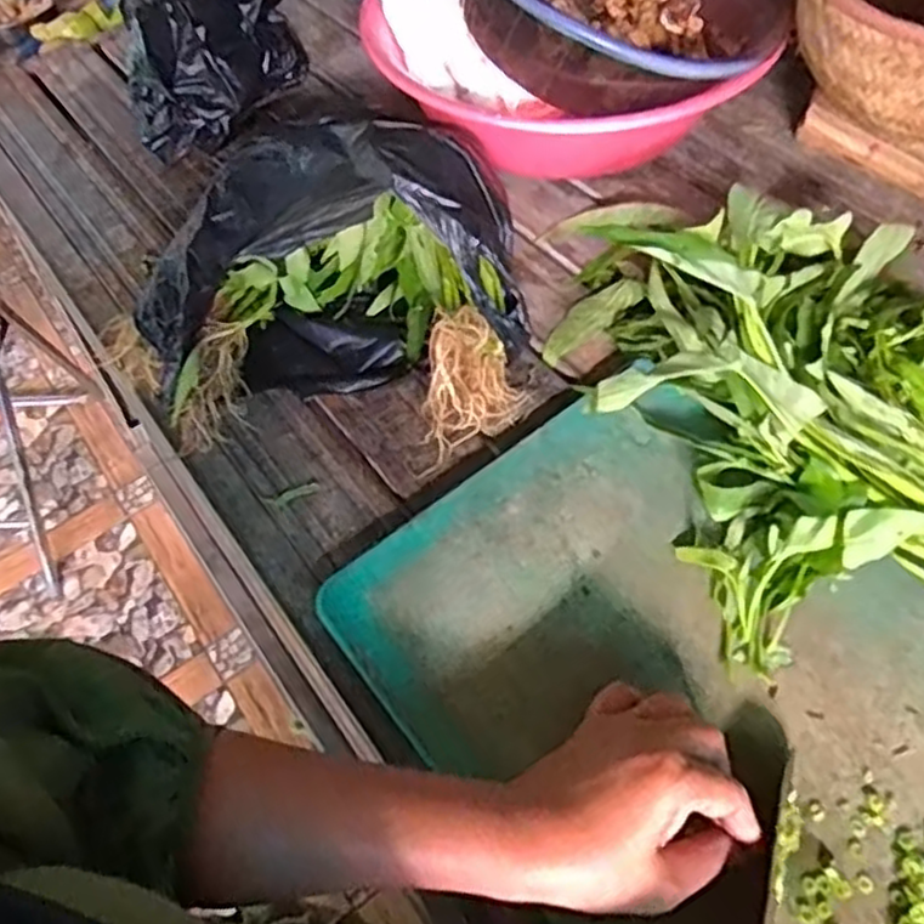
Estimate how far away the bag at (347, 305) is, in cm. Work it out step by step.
Edge pixels: (114, 335), (511, 238)
Physical size ≈ 29.5 cm
Size in pixels = √((511 - 114)² + (335 - 238)²) = 409 px
Focal length ≈ 830 px
Distance = focal length × physical size / size in pixels = 830 × 29.5 / 409 = 59.9 cm
